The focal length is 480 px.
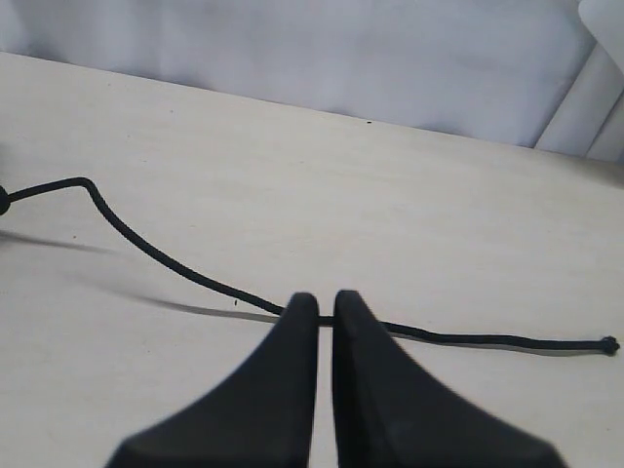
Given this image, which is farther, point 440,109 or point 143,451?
point 440,109

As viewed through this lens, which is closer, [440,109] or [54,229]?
[54,229]

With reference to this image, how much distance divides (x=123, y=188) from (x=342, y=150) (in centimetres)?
27.7

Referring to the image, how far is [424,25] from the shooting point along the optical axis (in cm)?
62.4

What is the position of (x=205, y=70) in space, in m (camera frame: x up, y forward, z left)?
(0.199, 0.668, 0.146)

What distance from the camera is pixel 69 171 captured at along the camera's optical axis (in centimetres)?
45.1

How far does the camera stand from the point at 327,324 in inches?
14.29

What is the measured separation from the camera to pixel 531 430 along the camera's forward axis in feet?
1.074

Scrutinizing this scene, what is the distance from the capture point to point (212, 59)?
658 millimetres

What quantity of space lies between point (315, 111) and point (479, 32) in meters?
0.240

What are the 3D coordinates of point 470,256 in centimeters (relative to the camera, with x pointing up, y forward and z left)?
(-4.2, 48.0, -15.9)

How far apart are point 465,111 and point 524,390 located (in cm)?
44.8

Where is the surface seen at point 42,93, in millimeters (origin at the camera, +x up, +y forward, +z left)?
(141, 562, 311)

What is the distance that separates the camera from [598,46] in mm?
646

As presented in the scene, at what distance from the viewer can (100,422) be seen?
0.891 ft

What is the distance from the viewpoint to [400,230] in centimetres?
49.2

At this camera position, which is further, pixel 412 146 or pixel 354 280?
pixel 412 146

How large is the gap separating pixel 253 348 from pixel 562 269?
1.114 ft

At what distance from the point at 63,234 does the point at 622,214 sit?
65.6 cm

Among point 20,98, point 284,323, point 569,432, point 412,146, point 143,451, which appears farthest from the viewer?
point 412,146

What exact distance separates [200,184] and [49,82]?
0.875 feet

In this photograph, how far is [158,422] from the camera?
0.279 m

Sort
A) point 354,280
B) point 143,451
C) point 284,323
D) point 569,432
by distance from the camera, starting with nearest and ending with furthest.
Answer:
point 143,451 < point 284,323 < point 569,432 < point 354,280
